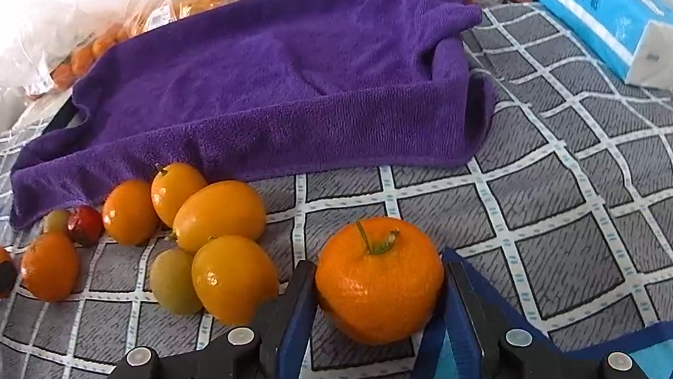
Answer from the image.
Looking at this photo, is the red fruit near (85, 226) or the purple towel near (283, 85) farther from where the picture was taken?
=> the purple towel
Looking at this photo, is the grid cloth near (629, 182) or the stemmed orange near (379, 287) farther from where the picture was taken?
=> the grid cloth
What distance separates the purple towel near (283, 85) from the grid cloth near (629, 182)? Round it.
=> 21 cm
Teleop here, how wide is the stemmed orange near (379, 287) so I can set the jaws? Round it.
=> 4 cm
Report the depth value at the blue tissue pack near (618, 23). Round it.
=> 18 cm
